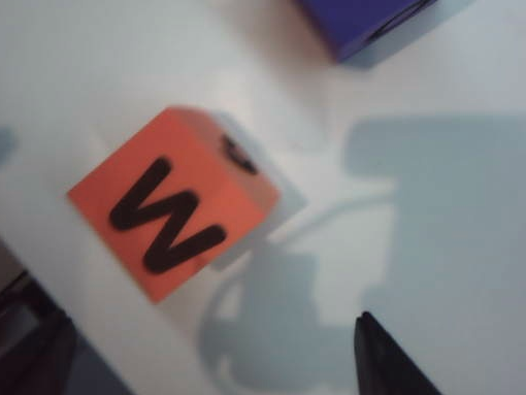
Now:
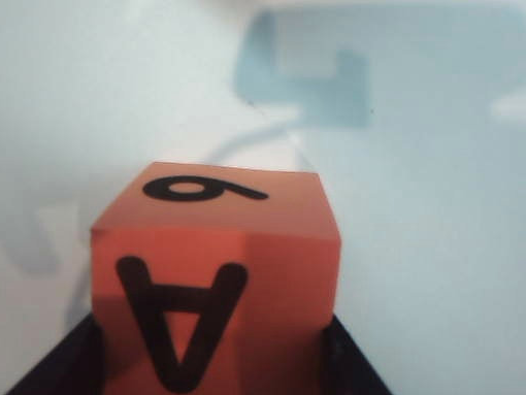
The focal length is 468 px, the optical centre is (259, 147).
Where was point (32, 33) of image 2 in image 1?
[160, 78]
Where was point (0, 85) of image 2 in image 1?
[133, 107]
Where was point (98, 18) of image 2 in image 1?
[203, 74]
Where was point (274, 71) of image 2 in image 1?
[312, 125]
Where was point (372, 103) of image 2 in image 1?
[376, 156]
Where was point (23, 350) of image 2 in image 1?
[105, 293]
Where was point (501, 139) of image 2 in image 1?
[465, 196]
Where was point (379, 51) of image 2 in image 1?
[384, 122]
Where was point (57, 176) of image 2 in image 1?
hidden
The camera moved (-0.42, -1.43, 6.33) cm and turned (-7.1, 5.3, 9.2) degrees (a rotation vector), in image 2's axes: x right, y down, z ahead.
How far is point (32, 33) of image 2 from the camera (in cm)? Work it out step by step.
In image 1: (160, 78)
Lens distortion: small
With the camera's turn undone = (160, 78) rotated by (7.1, -5.3, -9.2) degrees = (96, 36)
Parallax in x = 96 - 32 = 64 px
Pixels from centre = 96 - 259 = -163 px
Depth = (focal length × move right - pixels from centre × move ahead) / parallax = (468 × (-0.42) - (-163) × 6.33) / 64 = (-196.56 - (-1031.79)) / 64 = 835.23 / 64 = 13.1 cm
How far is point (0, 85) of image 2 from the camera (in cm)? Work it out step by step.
In image 1: (133, 107)
Lens distortion: small
With the camera's turn undone = (133, 107) rotated by (7.1, -5.3, -9.2) degrees = (73, 71)
Parallax in x = 73 - 0 = 73 px
Pixels from centre = 73 - 259 = -186 px
Depth = (focal length × move right - pixels from centre × move ahead) / parallax = (468 × (-0.42) - (-186) × 6.33) / 73 = (-196.56 - (-1177.38)) / 73 = 980.82 / 73 = 13.4 cm
